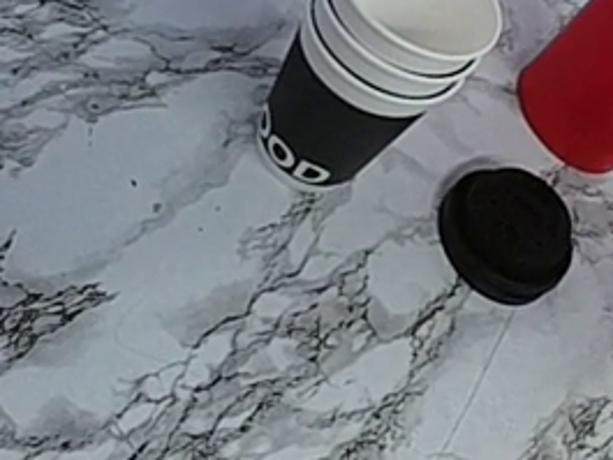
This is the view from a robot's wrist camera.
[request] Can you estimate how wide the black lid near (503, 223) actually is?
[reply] Something like 8.6 centimetres.
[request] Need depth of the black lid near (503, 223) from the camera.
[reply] It's 46.4 centimetres away.
